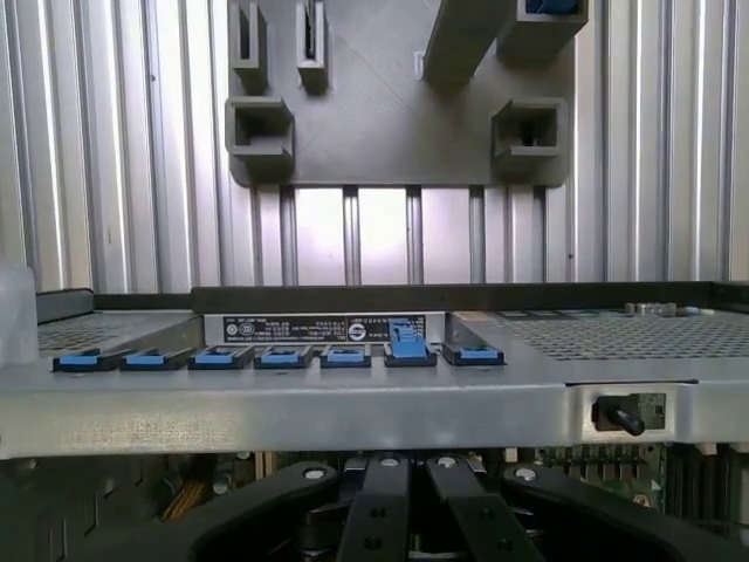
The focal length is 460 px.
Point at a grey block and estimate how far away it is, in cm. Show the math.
Position in the image: (529, 128)
Edge pixels: (492, 141), (568, 141)
Span in pixels = 568 - 492 = 76 px
Physical span ≈ 4.2 cm
Distance from the camera = focal length · physical span / span in pixels = 460 · 4.2 / 76 = 25.4 cm
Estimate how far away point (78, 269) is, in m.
0.28
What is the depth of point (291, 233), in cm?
28.4
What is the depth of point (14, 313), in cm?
14.7
